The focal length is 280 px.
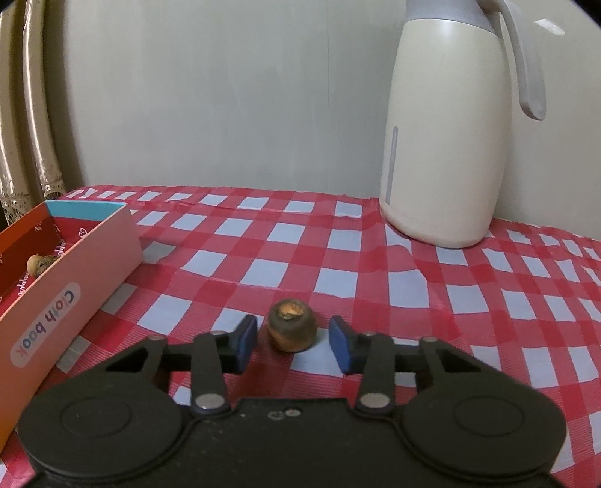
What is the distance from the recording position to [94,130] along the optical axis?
0.421m

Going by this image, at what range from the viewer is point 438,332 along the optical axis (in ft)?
0.526

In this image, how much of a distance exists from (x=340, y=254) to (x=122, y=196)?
0.347 meters

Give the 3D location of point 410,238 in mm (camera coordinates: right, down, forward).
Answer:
(111, -15, 252)

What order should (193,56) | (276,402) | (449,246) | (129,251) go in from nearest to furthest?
1. (276,402)
2. (129,251)
3. (449,246)
4. (193,56)

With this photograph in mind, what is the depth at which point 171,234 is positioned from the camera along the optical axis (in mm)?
271

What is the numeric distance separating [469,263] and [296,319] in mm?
177

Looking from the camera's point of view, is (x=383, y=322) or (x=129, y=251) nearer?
(x=383, y=322)

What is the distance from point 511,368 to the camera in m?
0.126

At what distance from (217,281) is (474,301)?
0.199m

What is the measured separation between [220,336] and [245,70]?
1.182 ft

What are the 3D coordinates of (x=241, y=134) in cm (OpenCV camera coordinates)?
(-7.5, -17.2, 37.1)

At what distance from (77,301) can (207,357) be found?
0.151m

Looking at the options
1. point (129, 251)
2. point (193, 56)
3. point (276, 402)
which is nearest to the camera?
point (276, 402)

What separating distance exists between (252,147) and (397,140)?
223 mm

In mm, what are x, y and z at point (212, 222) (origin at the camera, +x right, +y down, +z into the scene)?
(-87, -34, 288)

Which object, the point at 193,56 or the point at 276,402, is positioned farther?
the point at 193,56

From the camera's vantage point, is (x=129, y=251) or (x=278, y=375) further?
(x=129, y=251)

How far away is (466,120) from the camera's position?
0.567ft

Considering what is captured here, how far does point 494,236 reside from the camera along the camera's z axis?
25.5cm

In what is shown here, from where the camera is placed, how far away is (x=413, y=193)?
231 millimetres

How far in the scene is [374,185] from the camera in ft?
1.191

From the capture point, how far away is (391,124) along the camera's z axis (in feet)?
0.747
